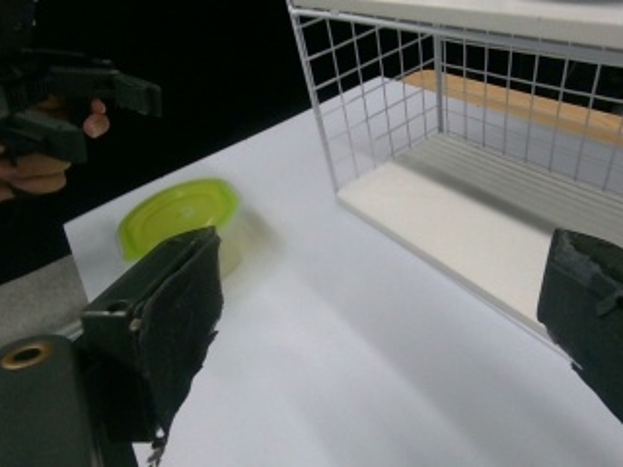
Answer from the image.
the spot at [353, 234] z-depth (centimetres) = 39.8
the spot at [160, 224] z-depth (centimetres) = 37.3
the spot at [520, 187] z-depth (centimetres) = 37.1
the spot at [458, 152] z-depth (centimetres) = 43.7
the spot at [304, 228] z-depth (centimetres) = 42.0
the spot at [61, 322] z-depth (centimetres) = 134.5
